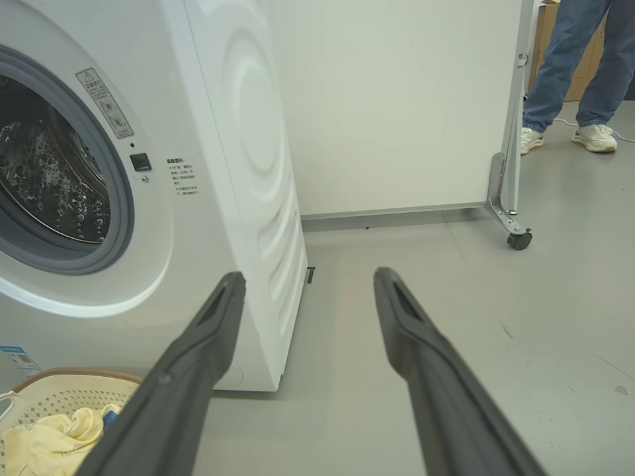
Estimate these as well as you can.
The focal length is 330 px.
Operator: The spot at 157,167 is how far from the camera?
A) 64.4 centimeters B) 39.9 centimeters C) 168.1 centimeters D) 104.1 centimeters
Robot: B
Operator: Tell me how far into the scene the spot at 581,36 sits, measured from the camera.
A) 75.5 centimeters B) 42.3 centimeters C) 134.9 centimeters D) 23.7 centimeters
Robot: C
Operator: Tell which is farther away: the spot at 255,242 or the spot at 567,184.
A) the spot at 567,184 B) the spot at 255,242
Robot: A
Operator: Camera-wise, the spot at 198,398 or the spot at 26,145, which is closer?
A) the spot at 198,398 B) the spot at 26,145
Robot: A
